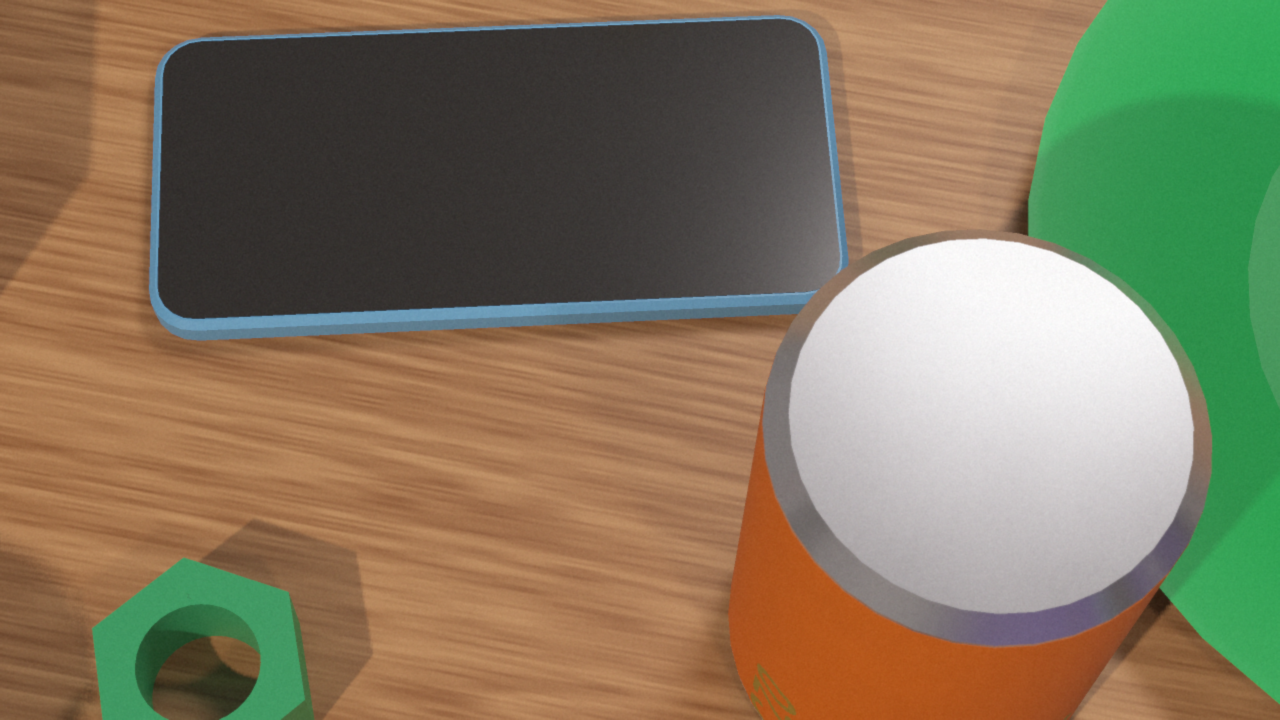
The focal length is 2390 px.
**How long is it, the phone (centimeters)? Tell me briefly.**
The length of the phone is about 14.9 cm.

**Compute the norm of the vector from the phone at <493, 177> to the can at <962, 485>. (Unit: centimeters) Answer in a sentence.**
The estimated distance from the can at <962, 485> to the phone at <493, 177> is 17.1 cm.

**Of the can and the phone, which one is farther from the camera? Answer in a sentence.**
Seen from the camera, of the phone and the can the further one is the phone.

